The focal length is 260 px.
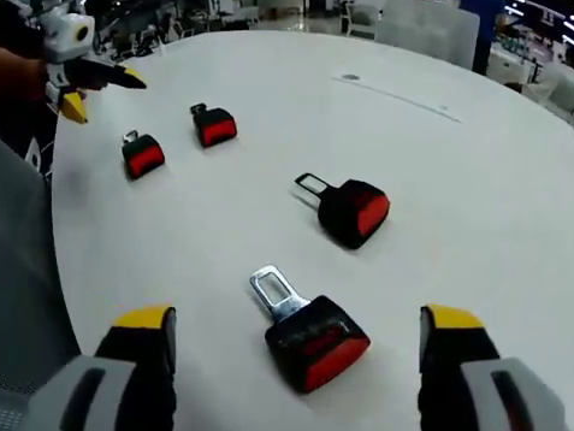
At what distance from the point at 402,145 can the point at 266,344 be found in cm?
28.0

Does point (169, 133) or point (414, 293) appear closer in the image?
point (414, 293)

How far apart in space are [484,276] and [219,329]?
21.4cm

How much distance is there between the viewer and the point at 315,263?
0.624 ft

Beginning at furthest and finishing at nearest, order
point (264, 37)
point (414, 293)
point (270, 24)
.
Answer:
1. point (270, 24)
2. point (264, 37)
3. point (414, 293)

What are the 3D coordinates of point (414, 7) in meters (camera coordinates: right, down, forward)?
(0.572, -0.907, 0.734)

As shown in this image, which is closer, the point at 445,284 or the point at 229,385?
the point at 229,385

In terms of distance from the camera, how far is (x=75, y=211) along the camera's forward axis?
0.786ft

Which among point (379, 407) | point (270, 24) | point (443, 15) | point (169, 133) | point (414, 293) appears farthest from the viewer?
point (270, 24)

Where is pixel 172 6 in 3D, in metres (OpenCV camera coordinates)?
(-2.629, -4.666, 3.848)

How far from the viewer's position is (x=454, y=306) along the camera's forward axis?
0.15m

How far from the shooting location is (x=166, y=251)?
201mm

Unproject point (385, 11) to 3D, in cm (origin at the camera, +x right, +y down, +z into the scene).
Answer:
(46.3, -93.7, 82.9)

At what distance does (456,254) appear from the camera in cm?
18.3

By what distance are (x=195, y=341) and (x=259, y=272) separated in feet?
0.22

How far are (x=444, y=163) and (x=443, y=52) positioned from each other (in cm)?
89.9

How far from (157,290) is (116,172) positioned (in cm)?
20.7

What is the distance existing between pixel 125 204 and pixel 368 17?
3.34 meters

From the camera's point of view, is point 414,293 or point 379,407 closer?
point 379,407

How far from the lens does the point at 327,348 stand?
0.12m

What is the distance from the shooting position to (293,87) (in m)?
0.45

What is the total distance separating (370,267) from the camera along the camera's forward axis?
0.602 feet

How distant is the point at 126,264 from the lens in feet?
0.63
